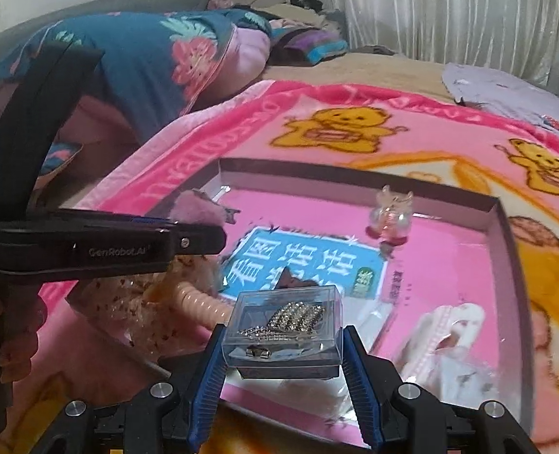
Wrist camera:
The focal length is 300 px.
Please give distance of the floral quilt at (132, 62) from the point at (74, 190). 26.3 centimeters
How far is the point at (282, 297) from me, looking through this camera? 11.7 centimeters
Would you say the floral quilt at (132, 62) sits under 18 centimeters away from the camera? no
How far is the point at (473, 90) away from the point at (514, 112)? 21.8 centimeters
How much is the distance from the point at (257, 277) to the point at (282, 297)? 11.0 centimeters
